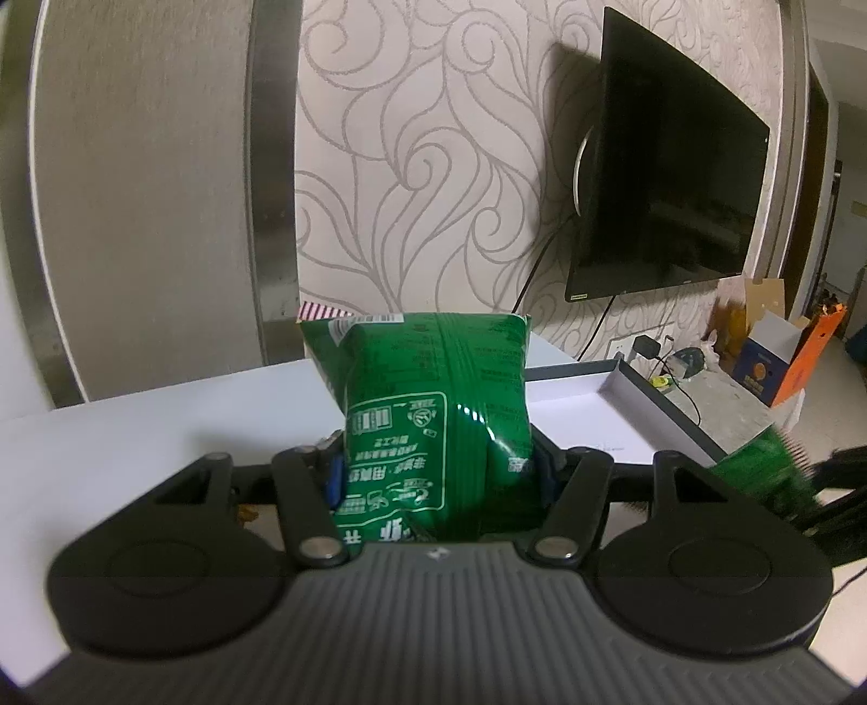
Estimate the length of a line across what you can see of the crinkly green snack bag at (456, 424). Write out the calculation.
True size ≈ 5.2 cm
Opposite edges: (345, 433), (527, 419)
Size in pixels = √((527 - 345)² + (433 - 419)²) = 183 px
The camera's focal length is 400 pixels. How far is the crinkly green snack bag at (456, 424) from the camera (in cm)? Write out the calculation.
Depth = focal length · true size / size in pixels = 400 · 5.2 / 183 = 11.4 cm
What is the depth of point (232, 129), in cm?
35.0
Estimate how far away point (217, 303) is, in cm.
42.8
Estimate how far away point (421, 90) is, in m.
0.477
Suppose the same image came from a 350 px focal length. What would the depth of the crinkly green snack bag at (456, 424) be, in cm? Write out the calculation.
Depth = focal length · true size / size in pixels = 350 · 5.2 / 183 = 9.9 cm
